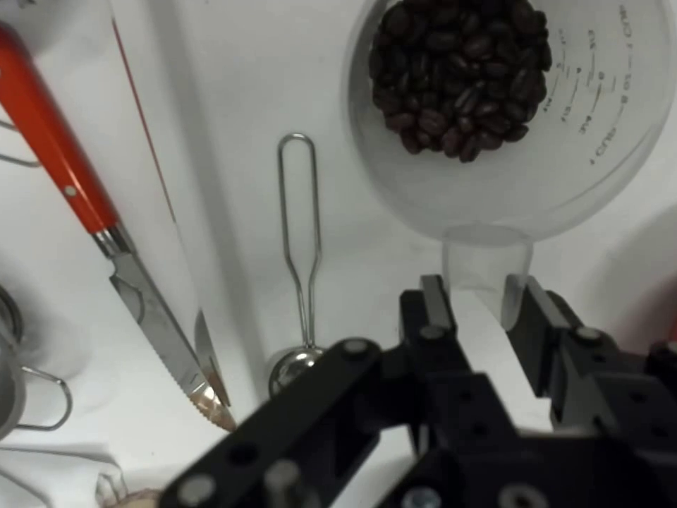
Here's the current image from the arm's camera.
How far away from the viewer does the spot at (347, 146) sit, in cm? The depth is 22.3 centimetres.
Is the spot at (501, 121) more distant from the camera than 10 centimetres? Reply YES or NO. YES
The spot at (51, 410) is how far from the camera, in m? Its depth is about 0.283 metres.
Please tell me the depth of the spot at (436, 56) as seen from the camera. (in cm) Maybe 18.2 centimetres.
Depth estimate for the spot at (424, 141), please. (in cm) It's about 19.7 centimetres away.
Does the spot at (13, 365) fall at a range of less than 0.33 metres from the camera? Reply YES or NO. YES
